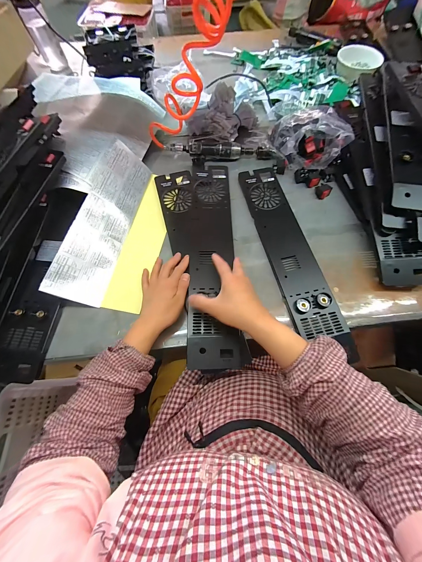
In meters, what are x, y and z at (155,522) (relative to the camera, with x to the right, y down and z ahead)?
(-0.049, 0.214, 0.194)

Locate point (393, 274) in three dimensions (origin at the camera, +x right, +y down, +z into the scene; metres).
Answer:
(0.381, -0.014, 0.458)

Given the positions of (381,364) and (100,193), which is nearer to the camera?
(100,193)

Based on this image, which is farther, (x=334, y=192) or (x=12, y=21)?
(x=12, y=21)

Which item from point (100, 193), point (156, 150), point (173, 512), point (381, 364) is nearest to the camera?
point (173, 512)

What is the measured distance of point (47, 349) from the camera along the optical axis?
1.378ft

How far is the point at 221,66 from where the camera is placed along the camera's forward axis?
81.6 cm

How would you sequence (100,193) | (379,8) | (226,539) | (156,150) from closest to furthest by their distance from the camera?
(226,539)
(100,193)
(156,150)
(379,8)

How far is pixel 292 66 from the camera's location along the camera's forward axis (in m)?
0.741

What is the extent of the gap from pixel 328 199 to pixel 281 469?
567 mm

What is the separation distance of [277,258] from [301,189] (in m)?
0.233

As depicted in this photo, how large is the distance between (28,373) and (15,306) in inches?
5.45

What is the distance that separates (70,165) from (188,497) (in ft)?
2.064

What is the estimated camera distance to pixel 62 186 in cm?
48.7

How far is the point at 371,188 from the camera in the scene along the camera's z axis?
508mm

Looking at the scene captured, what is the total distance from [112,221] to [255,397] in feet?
1.523

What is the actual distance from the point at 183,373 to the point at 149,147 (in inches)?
23.47

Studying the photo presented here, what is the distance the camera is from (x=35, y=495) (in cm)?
23.7

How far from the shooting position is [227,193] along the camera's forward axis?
0.547 m

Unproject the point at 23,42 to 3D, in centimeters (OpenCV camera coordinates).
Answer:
(-60.7, -77.5, 71.1)

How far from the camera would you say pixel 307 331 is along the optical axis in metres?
0.423

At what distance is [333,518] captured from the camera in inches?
7.69

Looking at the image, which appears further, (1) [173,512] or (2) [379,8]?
(2) [379,8]
